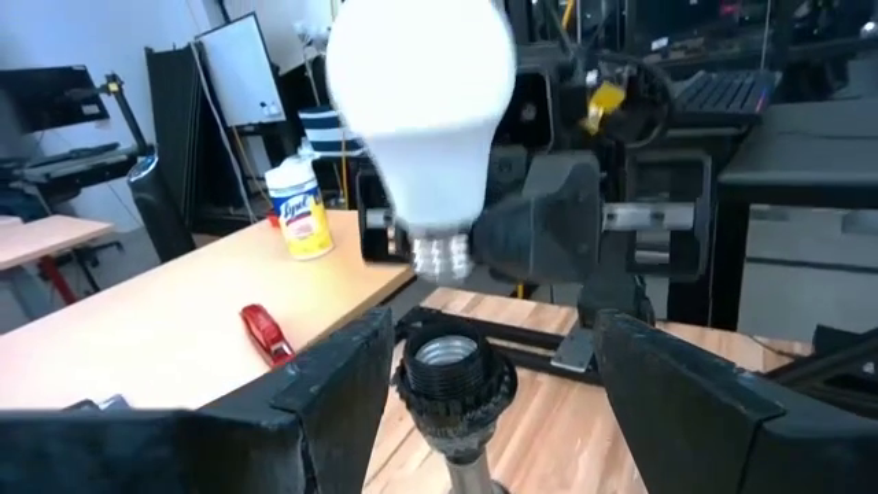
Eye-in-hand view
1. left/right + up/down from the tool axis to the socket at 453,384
left by 0.007 m, down by 0.037 m
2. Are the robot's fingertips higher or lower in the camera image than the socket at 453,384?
higher
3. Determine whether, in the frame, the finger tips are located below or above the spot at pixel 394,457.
above
